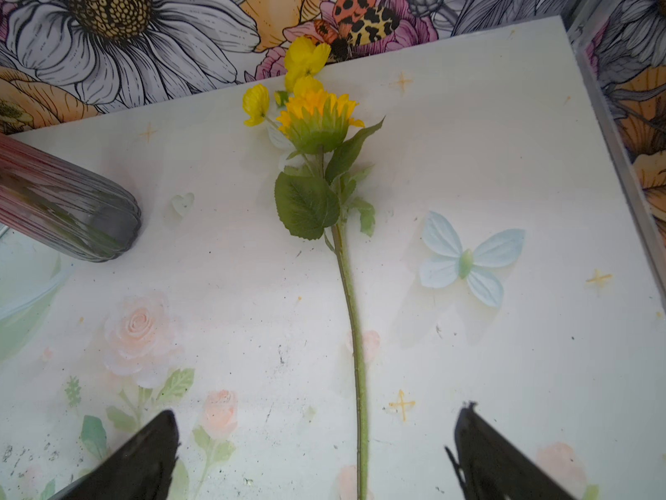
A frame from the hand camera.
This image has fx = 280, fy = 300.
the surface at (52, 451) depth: 0.30m.
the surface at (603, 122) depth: 0.37m.
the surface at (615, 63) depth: 0.38m.
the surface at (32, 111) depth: 0.43m.
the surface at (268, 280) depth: 0.33m.
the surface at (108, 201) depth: 0.33m.
